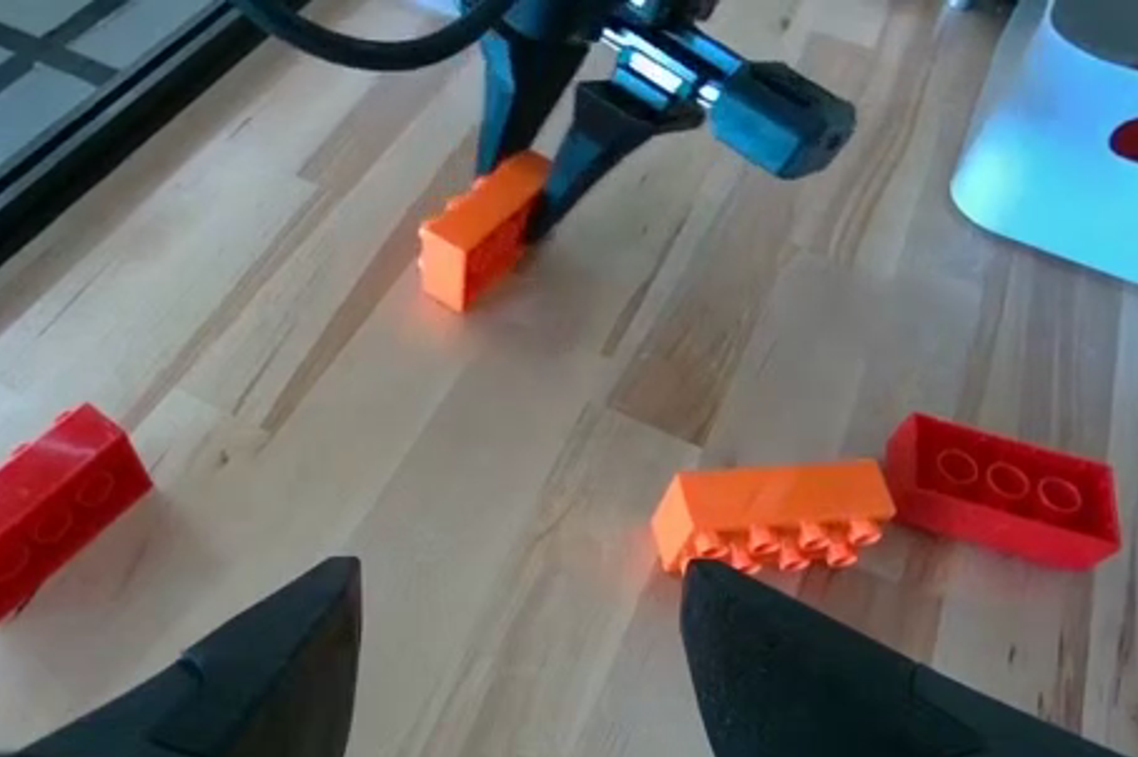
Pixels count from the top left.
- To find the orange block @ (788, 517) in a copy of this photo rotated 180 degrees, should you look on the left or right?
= left
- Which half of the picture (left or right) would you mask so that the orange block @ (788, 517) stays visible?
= left
